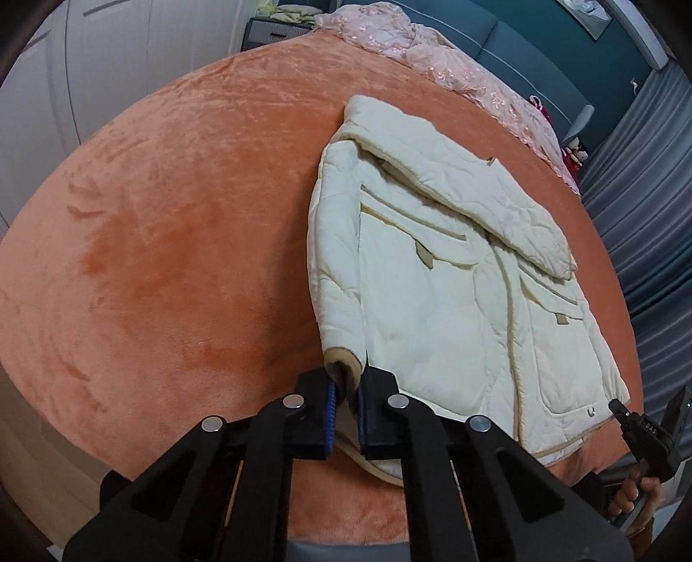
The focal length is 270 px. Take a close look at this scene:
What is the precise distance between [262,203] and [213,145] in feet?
0.384

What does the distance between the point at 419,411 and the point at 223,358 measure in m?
0.144

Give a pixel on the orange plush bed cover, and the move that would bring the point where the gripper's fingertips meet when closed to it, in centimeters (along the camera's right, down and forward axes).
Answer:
(173,238), offset (-14.6, -7.3, 6.0)

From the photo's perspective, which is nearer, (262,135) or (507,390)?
(507,390)

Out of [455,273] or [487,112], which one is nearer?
[455,273]

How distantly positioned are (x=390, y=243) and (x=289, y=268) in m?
0.090

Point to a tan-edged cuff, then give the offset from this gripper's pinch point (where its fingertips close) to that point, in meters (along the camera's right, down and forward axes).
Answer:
(342,368), offset (-0.001, -0.001, -0.028)

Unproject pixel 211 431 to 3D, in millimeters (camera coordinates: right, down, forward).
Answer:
(-40, 45, 63)

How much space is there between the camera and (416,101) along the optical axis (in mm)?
609

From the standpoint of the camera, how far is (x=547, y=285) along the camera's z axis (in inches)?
11.82

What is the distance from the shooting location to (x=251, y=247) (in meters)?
0.217

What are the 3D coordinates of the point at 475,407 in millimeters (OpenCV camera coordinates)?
(107, 102, 182)

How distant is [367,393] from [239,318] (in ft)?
0.429

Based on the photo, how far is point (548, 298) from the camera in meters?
0.290

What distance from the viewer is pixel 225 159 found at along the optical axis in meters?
0.254

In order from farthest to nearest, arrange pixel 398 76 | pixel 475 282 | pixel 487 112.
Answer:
pixel 487 112, pixel 398 76, pixel 475 282

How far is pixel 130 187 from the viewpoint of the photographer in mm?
192

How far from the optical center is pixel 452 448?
0.207 feet

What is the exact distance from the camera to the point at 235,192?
0.782 feet
